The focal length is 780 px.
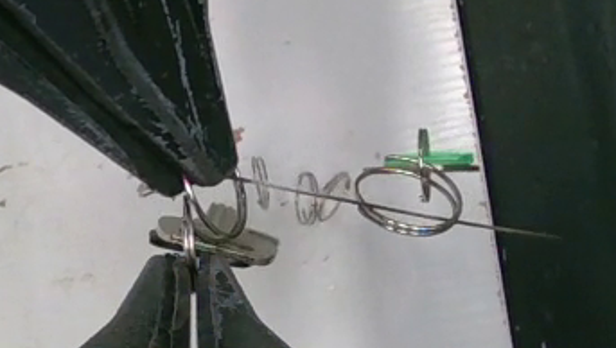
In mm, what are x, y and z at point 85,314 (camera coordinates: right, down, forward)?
(-110, 70, 376)

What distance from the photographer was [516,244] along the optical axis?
32.9cm

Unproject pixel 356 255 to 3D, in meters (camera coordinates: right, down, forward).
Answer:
(0.020, 0.035, 0.344)

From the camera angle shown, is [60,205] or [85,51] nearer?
[85,51]

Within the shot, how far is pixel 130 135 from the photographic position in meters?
0.13

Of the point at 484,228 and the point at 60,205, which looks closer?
the point at 484,228

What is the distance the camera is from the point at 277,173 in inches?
13.82

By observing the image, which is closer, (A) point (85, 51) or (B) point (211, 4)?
(A) point (85, 51)

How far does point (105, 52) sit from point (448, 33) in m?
0.24

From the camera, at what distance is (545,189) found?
1.068 feet

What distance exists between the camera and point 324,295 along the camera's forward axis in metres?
0.35

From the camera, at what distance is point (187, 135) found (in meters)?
0.13

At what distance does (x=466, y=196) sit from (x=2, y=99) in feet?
0.76

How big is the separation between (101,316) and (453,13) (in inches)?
8.45

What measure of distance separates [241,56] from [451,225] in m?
0.12

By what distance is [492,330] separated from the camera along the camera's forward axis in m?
0.33

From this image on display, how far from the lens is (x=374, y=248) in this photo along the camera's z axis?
342 mm

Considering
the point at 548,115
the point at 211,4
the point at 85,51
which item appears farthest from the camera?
the point at 211,4

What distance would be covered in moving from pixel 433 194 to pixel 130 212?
141 mm

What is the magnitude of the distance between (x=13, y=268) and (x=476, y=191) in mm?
229

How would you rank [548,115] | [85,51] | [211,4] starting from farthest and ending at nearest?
[211,4] → [548,115] → [85,51]

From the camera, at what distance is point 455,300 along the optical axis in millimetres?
335

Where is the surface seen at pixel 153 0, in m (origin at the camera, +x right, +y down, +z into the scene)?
(-0.025, -0.028, 0.125)
